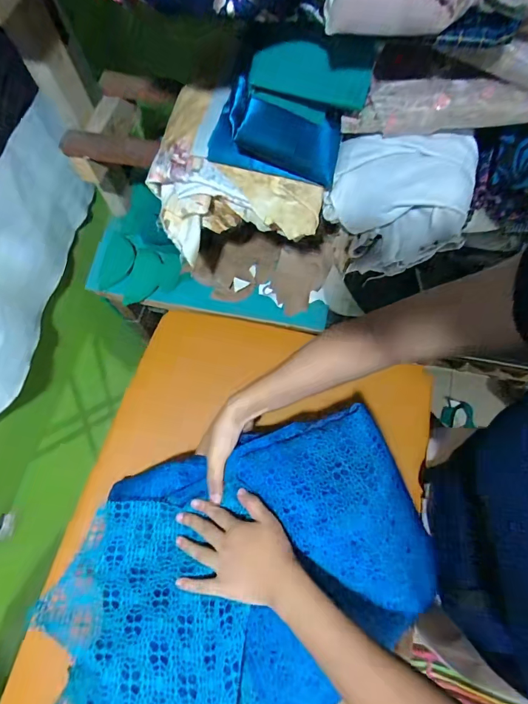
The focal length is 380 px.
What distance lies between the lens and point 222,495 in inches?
18.32

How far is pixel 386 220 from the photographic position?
1.639 feet

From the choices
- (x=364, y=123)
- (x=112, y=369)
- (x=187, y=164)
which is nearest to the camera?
(x=364, y=123)

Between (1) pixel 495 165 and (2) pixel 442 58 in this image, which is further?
(1) pixel 495 165

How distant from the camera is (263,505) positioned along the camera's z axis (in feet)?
1.463

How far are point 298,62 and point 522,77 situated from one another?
24.0 cm

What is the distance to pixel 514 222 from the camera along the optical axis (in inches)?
20.66

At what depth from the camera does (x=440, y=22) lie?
33.5 cm

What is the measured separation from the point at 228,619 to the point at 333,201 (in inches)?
20.45

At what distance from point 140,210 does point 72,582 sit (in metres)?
0.721

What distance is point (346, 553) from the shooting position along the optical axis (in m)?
0.422

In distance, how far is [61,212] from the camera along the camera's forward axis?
80.2 centimetres

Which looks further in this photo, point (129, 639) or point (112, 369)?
point (112, 369)

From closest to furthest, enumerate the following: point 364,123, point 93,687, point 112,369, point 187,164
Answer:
point 93,687 → point 364,123 → point 187,164 → point 112,369

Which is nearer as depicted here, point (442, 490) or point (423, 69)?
point (423, 69)

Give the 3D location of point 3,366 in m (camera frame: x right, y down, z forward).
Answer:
(-0.473, 0.027, 0.696)

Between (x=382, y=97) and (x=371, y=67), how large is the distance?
0.033m

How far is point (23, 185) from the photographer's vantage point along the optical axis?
70.3cm

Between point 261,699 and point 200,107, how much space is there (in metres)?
0.715

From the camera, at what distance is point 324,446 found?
432mm

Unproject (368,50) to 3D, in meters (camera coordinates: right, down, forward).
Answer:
(0.108, -0.312, 0.396)

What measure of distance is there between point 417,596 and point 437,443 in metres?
0.209

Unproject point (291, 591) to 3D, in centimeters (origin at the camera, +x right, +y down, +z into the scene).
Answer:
(2.7, 23.5, 37.5)
